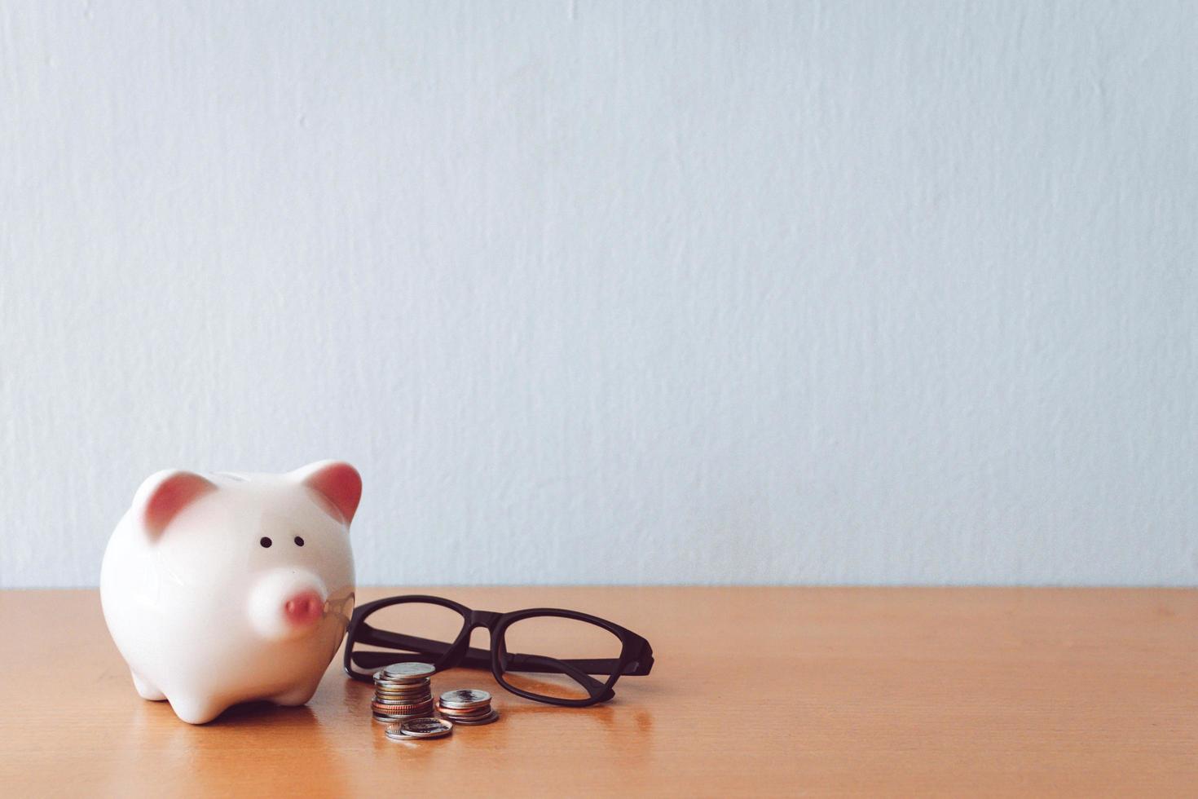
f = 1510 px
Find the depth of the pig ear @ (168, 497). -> 59.0 centimetres
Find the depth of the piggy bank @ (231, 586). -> 58.3 centimetres
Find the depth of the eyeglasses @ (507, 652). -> 70.8 centimetres
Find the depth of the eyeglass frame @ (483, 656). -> 69.4 centimetres
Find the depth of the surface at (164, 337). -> 85.0 centimetres
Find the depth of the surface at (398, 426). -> 85.9 centimetres
